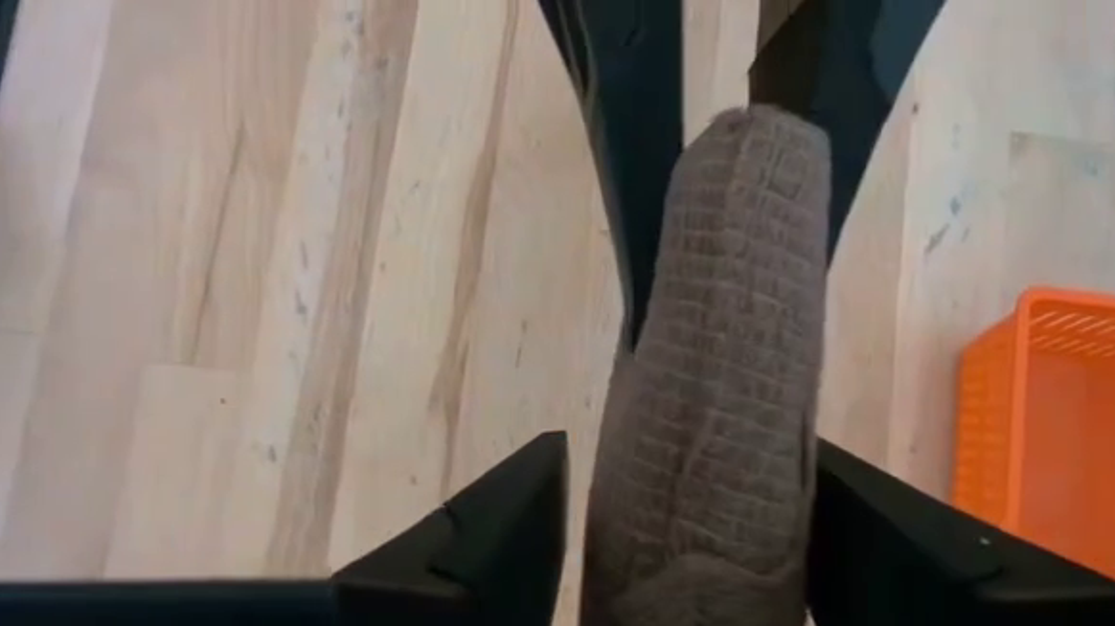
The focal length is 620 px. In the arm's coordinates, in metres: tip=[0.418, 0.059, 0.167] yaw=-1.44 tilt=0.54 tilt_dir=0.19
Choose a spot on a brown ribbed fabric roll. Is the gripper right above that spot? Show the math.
Brown ribbed fabric roll: at (704, 462)
Where the gripper would land: (668, 455)
Offset right in the picture ≈ 0.002 m
Offset up in the picture ≈ -0.001 m
Picture right, in the arm's axes = (cos(yaw), sin(yaw)) = (cos(-1.44), sin(-1.44)) = (0.130, -0.991)
Picture up, in the arm's axes = (-sin(yaw), cos(yaw)) = (0.991, 0.130)
Move = offset right * picture right + offset up * picture up = 0.002 * (0.130, -0.991) + (-0.001) * (0.991, 0.130) = (-0.001, -0.002) m
New position = tip + move = (0.418, 0.059) + (-0.001, -0.002) = (0.417, 0.057) m
Distance to move = sqrt((-0.001)^2 + (-0.002)^2) = 0.002 m
Lined up (within 0.02 m)? 0.002 < 0.02, so yes
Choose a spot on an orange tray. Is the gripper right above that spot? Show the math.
Orange tray: at (1091, 374)
Where the gripper would land: (668, 455)
Offset right in the picture ≈ 0.196 m
Offset up in the picture ≈ 0.038 m
Picture right, in the arm's axes = (cos(yaw), sin(yaw)) = (cos(-1.44), sin(-1.44)) = (0.130, -0.991)
Picture up, in the arm's axes = (-sin(yaw), cos(yaw)) = (0.991, 0.130)
Move = offset right * picture right + offset up * picture up = 0.196 * (0.130, -0.991) + 0.038 * (0.991, 0.130) = (0.063, -0.189) m
New position = tip + move = (0.418, 0.059) + (0.063, -0.189) = (0.481, -0.130) m
Distance to move = sqrt(0.063^2 + (-0.189)^2) = 0.199 m
Lined up (within 0.02 m)? 0.199 >= 0.02, so no
